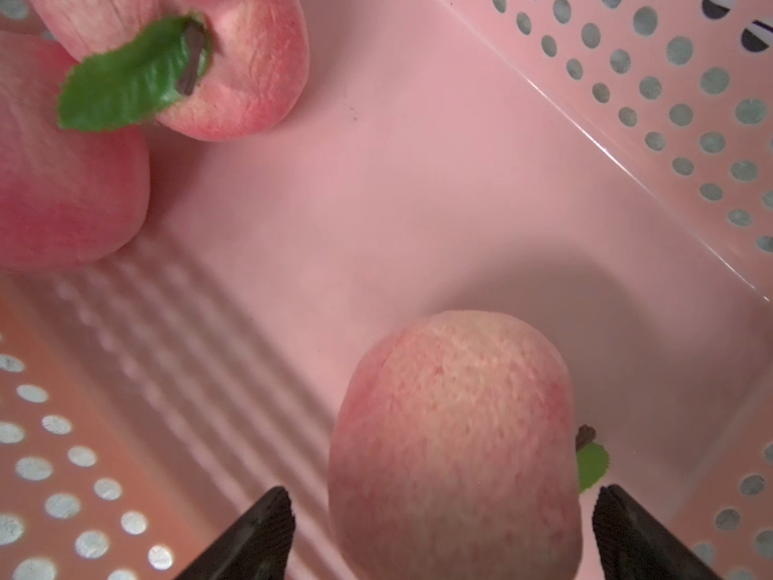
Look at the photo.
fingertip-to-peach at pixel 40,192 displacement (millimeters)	left by 124; up by 69; forward by 48
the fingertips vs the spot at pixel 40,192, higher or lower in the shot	lower
